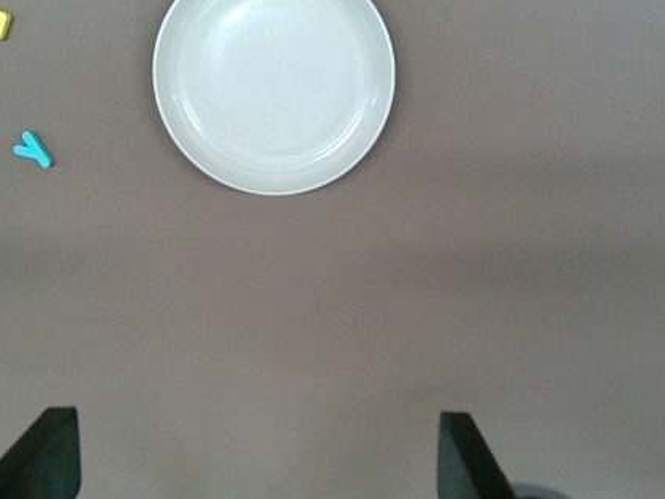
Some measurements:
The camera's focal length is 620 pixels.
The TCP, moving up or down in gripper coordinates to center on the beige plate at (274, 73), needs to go 5 inches up.
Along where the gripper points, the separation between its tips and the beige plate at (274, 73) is 15 inches.
